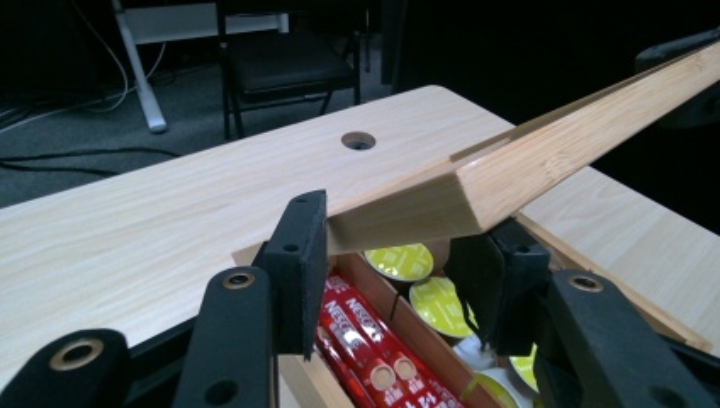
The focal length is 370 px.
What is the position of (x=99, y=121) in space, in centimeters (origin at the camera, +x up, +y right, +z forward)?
(36.7, -115.6, 162.2)

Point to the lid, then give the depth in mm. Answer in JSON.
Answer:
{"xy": [474, 182], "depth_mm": 67}

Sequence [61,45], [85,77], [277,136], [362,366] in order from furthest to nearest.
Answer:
[85,77], [61,45], [277,136], [362,366]

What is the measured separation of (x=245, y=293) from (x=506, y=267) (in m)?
0.05

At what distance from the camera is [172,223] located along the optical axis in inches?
15.09

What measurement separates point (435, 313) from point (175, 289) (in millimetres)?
228

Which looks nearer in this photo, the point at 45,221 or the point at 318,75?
the point at 45,221

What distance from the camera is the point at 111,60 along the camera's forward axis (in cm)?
172.6

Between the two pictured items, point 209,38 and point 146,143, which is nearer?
point 146,143

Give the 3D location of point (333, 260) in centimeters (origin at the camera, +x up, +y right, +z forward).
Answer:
(-4.6, -2.2, 30.2)

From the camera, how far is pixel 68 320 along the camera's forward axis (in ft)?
0.97

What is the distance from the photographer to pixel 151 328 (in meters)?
0.30

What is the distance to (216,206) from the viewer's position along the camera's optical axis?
1.334ft

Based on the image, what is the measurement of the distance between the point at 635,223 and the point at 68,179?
65.21 inches

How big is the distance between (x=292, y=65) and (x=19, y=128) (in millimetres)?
1261

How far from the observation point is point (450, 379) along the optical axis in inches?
9.17

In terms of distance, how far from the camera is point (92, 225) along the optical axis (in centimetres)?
37.2

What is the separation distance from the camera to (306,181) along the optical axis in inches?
17.83
